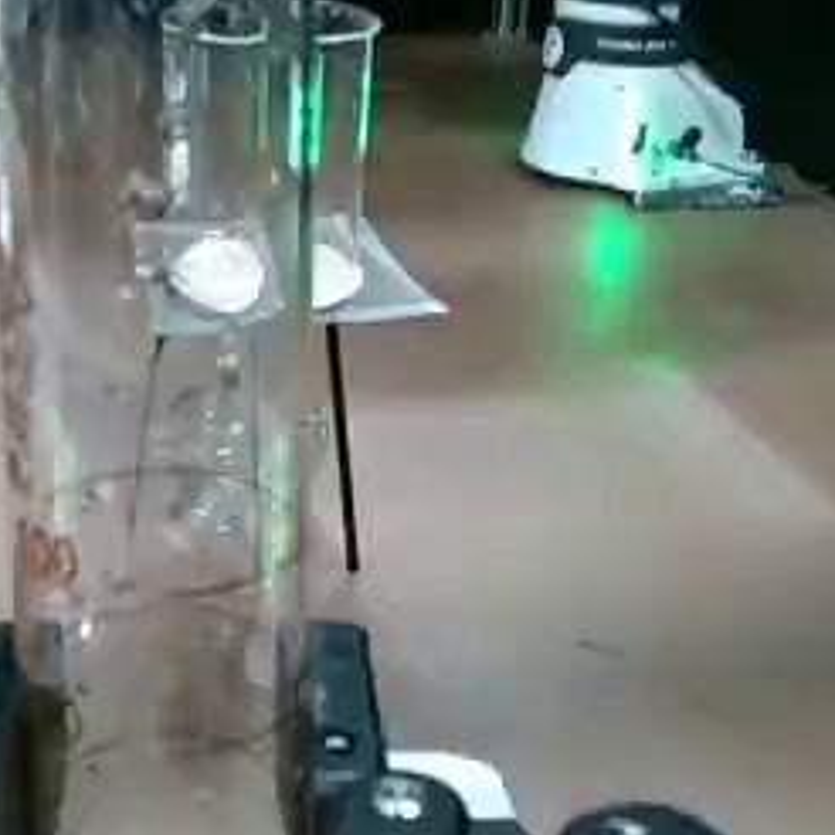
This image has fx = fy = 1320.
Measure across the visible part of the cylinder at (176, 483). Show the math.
Actual size ≈ 2.8 cm
Endpoints: (8, 483), (300, 483)
Size in the image = 300 − 8 = 292 px
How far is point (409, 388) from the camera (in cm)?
79.5
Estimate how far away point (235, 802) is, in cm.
12.6
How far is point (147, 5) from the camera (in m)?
0.111
